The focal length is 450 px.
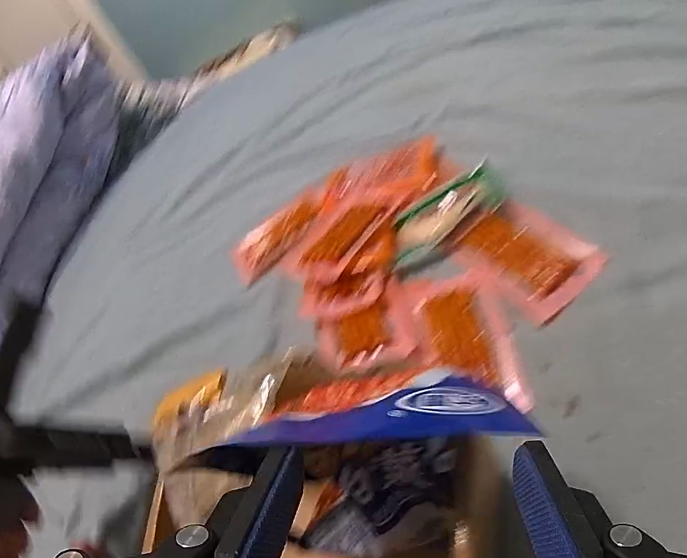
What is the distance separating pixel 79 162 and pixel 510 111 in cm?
90.4

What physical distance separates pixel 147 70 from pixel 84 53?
4.416 ft

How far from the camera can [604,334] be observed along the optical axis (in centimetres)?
24.8

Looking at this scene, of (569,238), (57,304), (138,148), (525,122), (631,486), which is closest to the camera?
(631,486)

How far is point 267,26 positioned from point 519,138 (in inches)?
68.98

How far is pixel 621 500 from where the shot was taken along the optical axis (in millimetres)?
179

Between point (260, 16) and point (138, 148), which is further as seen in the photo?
point (260, 16)

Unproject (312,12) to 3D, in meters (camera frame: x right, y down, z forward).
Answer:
(-0.164, -1.120, 1.701)

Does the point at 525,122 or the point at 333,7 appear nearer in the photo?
the point at 525,122

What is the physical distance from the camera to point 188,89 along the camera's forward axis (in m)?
1.173

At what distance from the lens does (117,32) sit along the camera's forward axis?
6.195ft

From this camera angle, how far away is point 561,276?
0.952ft

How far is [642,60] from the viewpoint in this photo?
1.375ft

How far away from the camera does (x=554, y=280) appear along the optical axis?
0.952 ft

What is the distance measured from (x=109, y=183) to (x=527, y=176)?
0.997 metres

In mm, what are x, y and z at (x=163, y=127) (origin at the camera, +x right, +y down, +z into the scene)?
(-476, -401, 1097)

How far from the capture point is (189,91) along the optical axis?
1.169 m

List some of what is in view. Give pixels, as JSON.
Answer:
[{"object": "folded blue patterned quilt", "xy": [0, 204]}, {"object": "blue snack bag", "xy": [401, 415]}]
